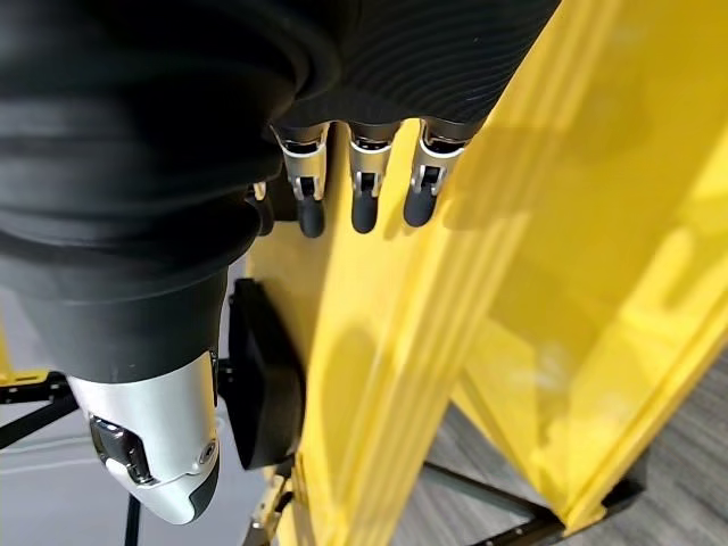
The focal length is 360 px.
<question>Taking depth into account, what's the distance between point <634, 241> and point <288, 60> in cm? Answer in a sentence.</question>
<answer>The distance separating point <634, 241> and point <288, 60> is roughly 48.0 cm.</answer>
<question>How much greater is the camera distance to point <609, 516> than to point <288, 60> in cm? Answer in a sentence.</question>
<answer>The range offset of point <609, 516> beyond point <288, 60> is 51.0 cm.</answer>
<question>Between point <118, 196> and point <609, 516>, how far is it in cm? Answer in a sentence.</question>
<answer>The vector from point <609, 516> to point <118, 196> has a length of 77.3 cm.</answer>
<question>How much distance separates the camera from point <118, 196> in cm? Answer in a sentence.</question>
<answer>Seen from the camera, point <118, 196> lies at a depth of 4.5 cm.</answer>
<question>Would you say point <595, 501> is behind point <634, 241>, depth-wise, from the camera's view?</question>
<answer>Yep</answer>
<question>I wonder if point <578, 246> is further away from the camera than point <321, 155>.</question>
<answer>Yep</answer>
